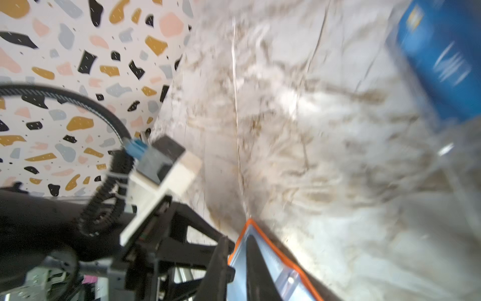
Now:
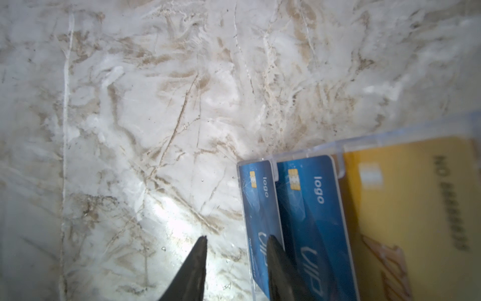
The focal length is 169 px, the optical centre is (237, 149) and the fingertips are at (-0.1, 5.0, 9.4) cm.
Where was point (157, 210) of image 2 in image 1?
[310, 107]
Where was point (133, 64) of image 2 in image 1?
[277, 18]
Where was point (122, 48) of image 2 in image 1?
[267, 14]
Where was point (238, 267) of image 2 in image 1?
[417, 126]
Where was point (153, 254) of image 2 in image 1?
[311, 140]
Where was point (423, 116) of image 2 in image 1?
out of view
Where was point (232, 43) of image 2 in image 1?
out of view
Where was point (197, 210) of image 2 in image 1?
[352, 90]
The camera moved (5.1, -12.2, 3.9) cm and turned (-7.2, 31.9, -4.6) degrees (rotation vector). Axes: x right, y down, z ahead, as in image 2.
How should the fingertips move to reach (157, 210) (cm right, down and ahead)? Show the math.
Match in image 1: (310, 107)
Lens distortion: small
Corrected for the turn = (310, 107) rotated by (7.2, -31.9, 4.6) degrees = (216, 90)
Shift in y = 90 - 210 = -120 px
Pixels from centre = 90 - 149 = -59 px
Depth = (focal length * move down - pixels from centre * move ahead) / shift = (169 * (-12.2) - (-59) * 3.9) / (-120) = (-2061.8 - (-230.1)) / (-120) = -1831.7 / (-120) = 15.3 cm
Right of the camera ≈ -7.2 cm
Down from the camera ≈ 5.2 cm
Offset = (right, down, depth) - fingertips = (-7.2, 5.2, 15.3) - (-0.1, 5.0, 9.4) = (-7.1, 0.2, 5.9) cm
Would closing now pinch that exact spot? no
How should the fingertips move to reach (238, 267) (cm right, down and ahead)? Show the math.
Match in image 1: (417, 126)
Lens distortion: small
Corrected for the turn = (417, 126) rotated by (7.2, -31.9, 4.6) degrees = (285, 121)
Shift in y = 121 - 267 = -146 px
Pixels from centre = 121 - 149 = -28 px
Depth = (focal length * move down - pixels from centre * move ahead) / shift = (169 * (-12.2) - (-28) * 3.9) / (-146) = (-2061.8 - (-109.2)) / (-146) = -1952.6 / (-146) = 13.4 cm
Right of the camera ≈ 0.1 cm
Down from the camera ≈ 8.8 cm
Offset = (right, down, depth) - fingertips = (0.1, 8.8, 13.4) - (-0.1, 5.0, 9.4) = (0.2, 3.8, 4.0) cm
Would closing now pinch that exact spot? no
